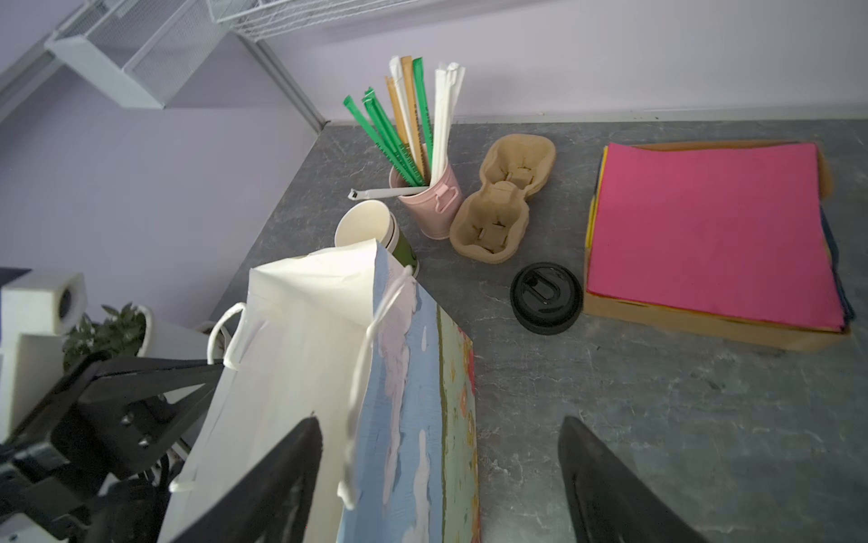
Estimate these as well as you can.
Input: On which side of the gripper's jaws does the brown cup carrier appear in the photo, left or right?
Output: right
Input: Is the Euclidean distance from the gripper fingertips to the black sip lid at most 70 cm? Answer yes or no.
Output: yes
